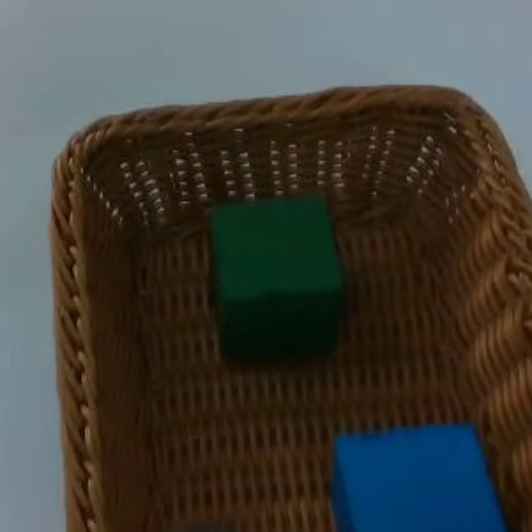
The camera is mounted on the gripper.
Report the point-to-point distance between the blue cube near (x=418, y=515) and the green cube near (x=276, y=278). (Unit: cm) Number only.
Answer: 11.0
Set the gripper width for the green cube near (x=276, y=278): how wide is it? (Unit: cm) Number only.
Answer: 5.1
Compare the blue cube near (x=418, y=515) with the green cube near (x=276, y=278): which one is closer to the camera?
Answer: blue cube
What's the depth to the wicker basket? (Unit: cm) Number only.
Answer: 40.5
